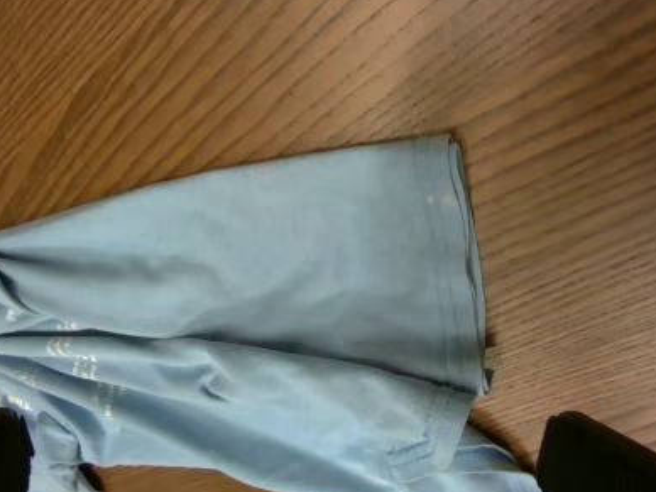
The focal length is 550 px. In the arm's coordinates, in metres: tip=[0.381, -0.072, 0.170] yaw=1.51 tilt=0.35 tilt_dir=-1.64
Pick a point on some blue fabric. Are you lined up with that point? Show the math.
Blue fabric: pixel (224, 323)
Where the gripper would land: (417, 169)
Error right in the picture ≈ -0.103 m
Error up in the picture ≈ -0.107 m
Picture right, in the arm's axes = (cos(yaw), sin(yaw)) = (cos(1.51), sin(1.51)) = (0.061, 0.998)
Picture up, in the arm's axes = (-sin(yaw), cos(yaw)) = (-0.998, 0.061)
Move = error right × picture right + error up × picture up = -0.103 × (0.061, 0.998) + (-0.107) × (-0.998, 0.061) = (0.101, -0.109) m
Target = tip + move = (0.381, -0.072) + (0.101, -0.109) = (0.482, -0.181) m
Distance to move = √(0.101² + (-0.109)²) = 0.149 m
Lined up (within 0.02 m)? 0.149 ≥ 0.02, so no
